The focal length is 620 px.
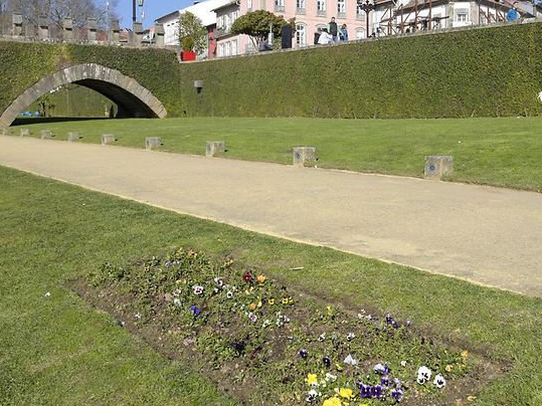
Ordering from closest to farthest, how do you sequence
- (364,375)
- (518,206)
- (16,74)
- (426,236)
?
(364,375)
(426,236)
(518,206)
(16,74)

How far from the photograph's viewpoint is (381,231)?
6.55 meters

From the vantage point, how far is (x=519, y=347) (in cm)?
351

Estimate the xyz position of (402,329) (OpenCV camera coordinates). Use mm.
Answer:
(819, 781, 3892)

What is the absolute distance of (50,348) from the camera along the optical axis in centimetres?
432

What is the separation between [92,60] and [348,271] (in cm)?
3714

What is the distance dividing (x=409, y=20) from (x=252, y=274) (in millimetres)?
53571

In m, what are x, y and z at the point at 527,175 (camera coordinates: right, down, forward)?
(4.09, -0.44, 9.75)

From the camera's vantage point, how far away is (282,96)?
3329 cm

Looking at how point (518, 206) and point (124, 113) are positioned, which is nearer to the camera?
point (518, 206)

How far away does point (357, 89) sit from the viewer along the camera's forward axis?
92.4ft

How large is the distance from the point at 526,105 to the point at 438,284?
1839 centimetres

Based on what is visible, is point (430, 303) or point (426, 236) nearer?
point (430, 303)

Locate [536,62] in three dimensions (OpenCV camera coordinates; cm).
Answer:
(897, -473, 2041)

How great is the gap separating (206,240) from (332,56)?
24680mm

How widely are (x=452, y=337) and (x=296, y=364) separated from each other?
94cm

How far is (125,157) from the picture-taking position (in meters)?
16.0

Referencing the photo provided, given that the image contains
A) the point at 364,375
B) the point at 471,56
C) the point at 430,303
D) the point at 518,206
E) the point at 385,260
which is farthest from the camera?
the point at 471,56

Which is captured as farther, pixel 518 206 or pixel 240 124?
pixel 240 124

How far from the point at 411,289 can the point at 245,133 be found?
16548mm

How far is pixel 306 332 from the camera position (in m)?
4.06

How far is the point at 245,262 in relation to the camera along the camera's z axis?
5.55m

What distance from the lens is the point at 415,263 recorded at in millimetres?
5253
